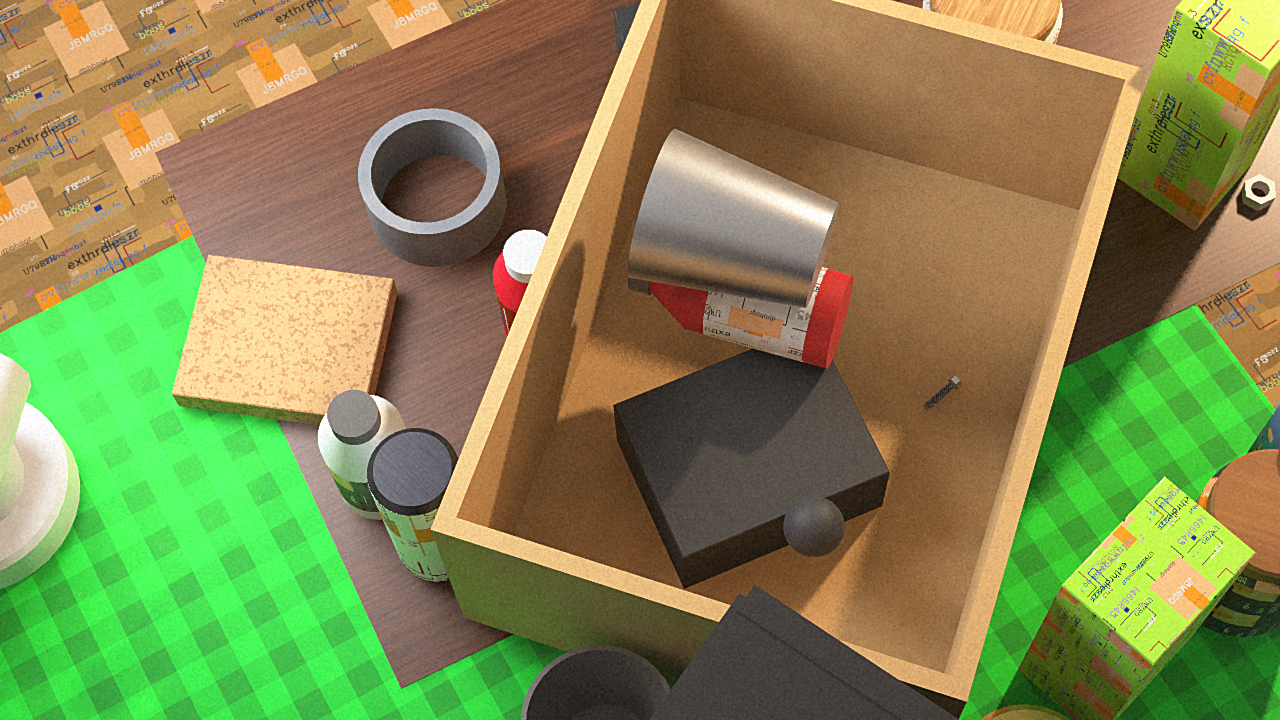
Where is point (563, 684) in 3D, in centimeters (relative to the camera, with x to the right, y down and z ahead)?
(-4.5, 18.9, 122.0)

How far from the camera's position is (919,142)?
4.509 ft

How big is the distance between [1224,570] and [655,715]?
0.359m

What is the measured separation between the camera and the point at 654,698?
1.215 m

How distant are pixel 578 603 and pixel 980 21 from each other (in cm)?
45.1

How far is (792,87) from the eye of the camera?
1365 mm

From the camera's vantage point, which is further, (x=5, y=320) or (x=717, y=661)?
(x=5, y=320)

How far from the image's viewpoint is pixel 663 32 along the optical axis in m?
1.301

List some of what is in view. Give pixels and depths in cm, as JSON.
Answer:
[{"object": "cup", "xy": [729, 226], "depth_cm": 117.1}, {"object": "box", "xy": [1205, 105], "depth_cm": 126.2}]

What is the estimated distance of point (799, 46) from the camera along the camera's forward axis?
51.87 inches

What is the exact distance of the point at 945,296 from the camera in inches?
53.64

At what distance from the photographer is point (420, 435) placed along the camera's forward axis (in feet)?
3.917

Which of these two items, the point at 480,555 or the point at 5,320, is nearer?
the point at 480,555

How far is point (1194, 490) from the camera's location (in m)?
1.309

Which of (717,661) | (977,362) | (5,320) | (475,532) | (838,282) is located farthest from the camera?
(5,320)

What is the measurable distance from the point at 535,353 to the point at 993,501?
1.020 feet

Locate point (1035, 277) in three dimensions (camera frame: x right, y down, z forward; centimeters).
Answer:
(25.8, -5.4, 136.6)

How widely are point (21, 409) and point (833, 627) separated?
19.98 inches
